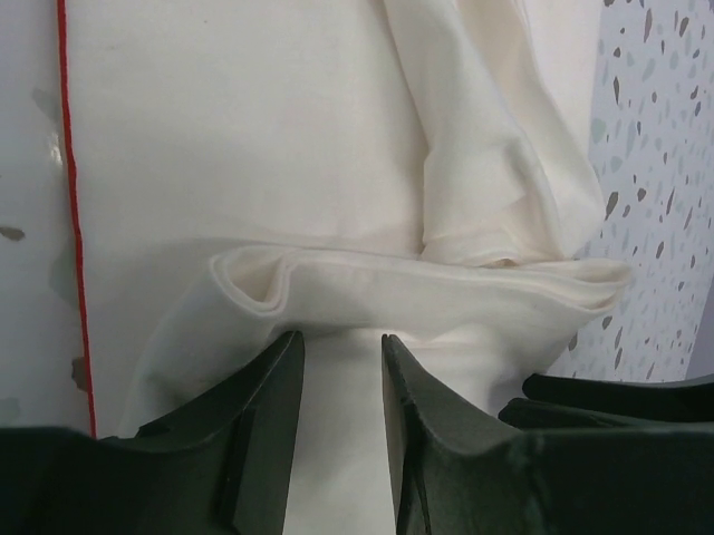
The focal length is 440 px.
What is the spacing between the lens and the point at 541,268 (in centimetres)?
20.0

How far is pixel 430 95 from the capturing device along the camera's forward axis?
154mm

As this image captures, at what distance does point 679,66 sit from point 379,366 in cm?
36.9

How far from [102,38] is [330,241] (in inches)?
3.40

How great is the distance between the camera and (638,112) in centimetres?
31.6

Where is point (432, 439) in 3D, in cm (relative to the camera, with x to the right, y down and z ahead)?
(1.0, 2.6, 6.6)

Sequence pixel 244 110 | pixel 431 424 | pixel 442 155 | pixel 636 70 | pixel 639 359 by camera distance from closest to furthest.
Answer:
pixel 431 424, pixel 244 110, pixel 442 155, pixel 636 70, pixel 639 359

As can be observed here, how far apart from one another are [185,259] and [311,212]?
0.146 ft

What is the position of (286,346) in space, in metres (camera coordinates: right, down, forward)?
(-0.023, 0.022, 0.127)

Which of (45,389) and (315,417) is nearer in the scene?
(45,389)

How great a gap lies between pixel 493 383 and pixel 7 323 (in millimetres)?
210

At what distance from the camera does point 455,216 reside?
168 mm

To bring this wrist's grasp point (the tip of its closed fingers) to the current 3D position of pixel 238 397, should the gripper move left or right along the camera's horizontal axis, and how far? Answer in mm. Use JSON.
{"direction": "left", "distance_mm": 18}

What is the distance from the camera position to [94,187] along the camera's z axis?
0.353ft

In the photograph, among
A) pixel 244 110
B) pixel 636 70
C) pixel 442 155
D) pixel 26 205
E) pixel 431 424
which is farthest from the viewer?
pixel 636 70

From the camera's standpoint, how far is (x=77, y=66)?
10.1 centimetres

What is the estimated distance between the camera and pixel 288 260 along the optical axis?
0.14 metres

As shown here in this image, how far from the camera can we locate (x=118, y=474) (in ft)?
0.14

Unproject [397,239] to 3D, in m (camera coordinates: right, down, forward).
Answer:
(0.013, -0.013, 0.175)

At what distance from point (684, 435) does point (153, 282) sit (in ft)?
0.40

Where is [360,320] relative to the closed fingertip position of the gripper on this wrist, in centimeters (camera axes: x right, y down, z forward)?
(0.7, -0.6, 1.3)

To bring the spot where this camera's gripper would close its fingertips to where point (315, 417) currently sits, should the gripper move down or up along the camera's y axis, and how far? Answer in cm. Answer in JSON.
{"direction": "down", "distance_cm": 3.0}

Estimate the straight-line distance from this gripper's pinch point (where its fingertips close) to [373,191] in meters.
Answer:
0.06

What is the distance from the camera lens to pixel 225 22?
0.12 meters

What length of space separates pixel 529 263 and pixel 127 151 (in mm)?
166

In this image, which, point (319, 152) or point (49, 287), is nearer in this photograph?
point (49, 287)

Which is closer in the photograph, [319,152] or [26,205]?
[26,205]
